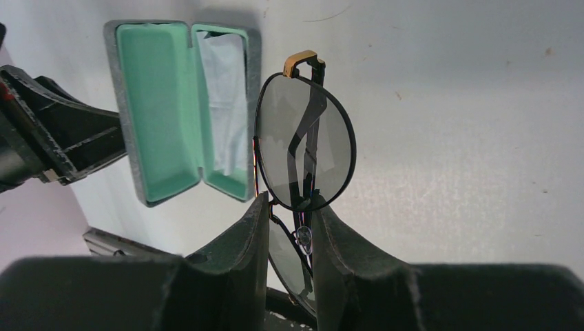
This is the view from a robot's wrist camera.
Is the point at (421, 58) less than 81 mm away from where the picture was taken?
nope
Answer this for the image: the point at (314, 49) closer to the camera than the point at (286, 112)?
nope
Tell me the distance between the camera and the point at (322, 18). Answer in a sentence.
The z-distance from the camera to the point at (322, 18) is 203 mm.
Is the gap between the camera and the point at (441, 231) smaller than 90 mm?
nope
From where this photo was taken, how far away is the point at (390, 202)? Answer in a sentence.
The point at (390, 202) has a depth from the camera of 226 mm.
Along the viewing direction, how far away is the point at (24, 92)? Answer in a sentence.
The point at (24, 92) lies at roughly 238 mm from the camera.
In three-dimensional space, how far apart are the point at (286, 112) and the point at (314, 49)? Answer in a sentence.
From the point at (286, 112) to the point at (314, 49) it is 109 mm.
